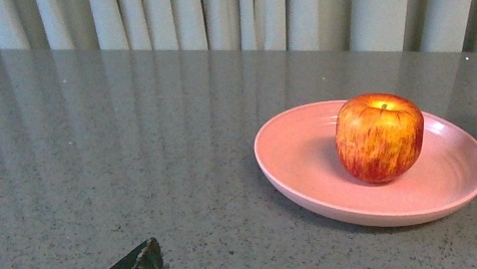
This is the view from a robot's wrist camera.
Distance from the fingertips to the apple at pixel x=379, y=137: 20.2 centimeters.
